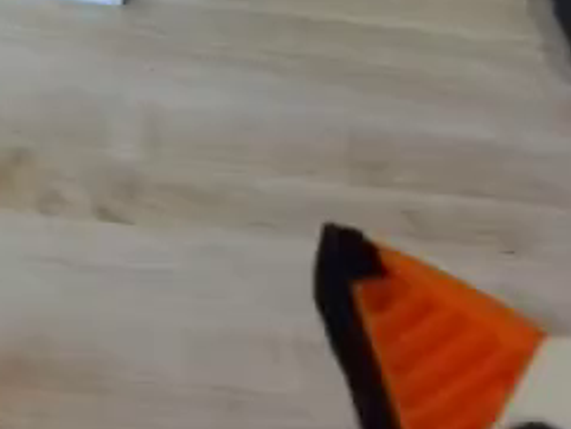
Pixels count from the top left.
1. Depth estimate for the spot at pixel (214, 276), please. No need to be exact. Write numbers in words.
Fifty centimetres
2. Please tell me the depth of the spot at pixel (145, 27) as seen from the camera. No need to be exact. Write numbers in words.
Fifty-nine centimetres
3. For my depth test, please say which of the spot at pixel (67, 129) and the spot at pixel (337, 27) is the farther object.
The spot at pixel (337, 27)
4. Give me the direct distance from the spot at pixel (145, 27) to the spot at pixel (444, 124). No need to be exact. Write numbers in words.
Twenty-one centimetres
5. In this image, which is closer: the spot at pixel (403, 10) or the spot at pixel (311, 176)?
The spot at pixel (311, 176)
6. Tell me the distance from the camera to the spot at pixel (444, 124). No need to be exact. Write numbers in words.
Sixty centimetres
